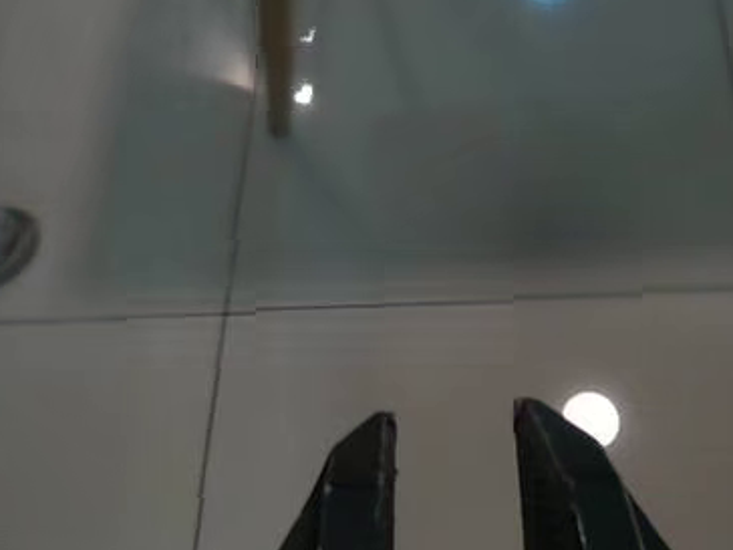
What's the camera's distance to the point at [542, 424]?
97 millimeters
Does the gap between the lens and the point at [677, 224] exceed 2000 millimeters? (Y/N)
N
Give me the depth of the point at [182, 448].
810 millimeters
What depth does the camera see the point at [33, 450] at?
839 millimeters
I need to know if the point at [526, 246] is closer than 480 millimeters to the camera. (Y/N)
N
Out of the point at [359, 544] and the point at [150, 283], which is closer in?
The point at [359, 544]
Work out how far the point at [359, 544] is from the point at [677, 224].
850 millimeters
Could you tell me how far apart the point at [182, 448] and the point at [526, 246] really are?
411 millimeters
